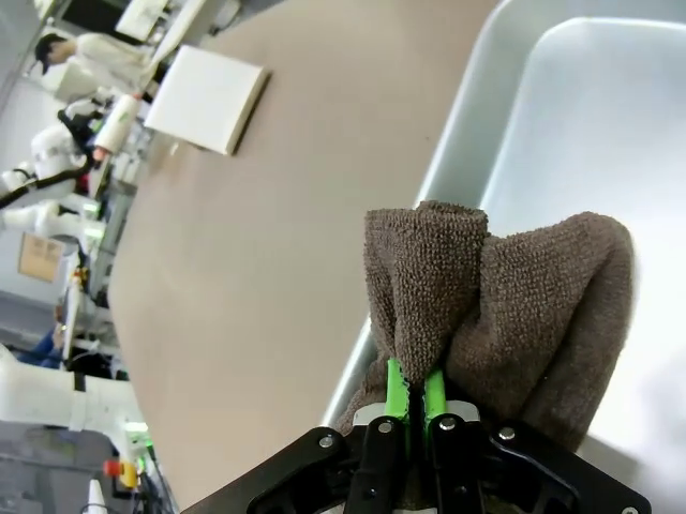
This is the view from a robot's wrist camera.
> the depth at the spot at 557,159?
14.7 centimeters.
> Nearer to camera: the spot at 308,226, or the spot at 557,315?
The spot at 557,315.
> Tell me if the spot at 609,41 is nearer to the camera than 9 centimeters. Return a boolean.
False
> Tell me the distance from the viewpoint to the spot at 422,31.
22.8 centimeters.
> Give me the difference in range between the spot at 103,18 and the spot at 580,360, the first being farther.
362.5 centimeters.
